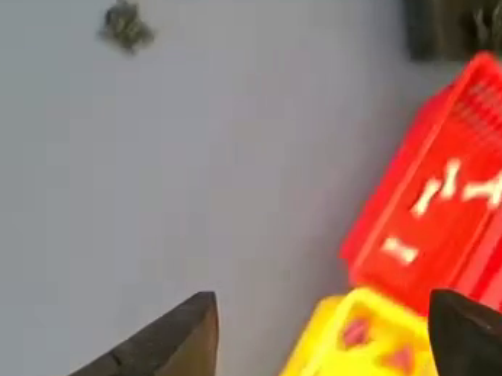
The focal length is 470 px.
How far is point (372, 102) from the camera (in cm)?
31.7
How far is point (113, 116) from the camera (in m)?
0.275
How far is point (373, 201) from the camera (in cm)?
30.6
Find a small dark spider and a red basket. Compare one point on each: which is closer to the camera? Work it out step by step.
Small dark spider: pixel (125, 29), depth ~ 27.2 cm
Red basket: pixel (470, 205), depth ~ 34.0 cm
Compare the depths: 27.2 < 34.0
Closer to the camera: small dark spider
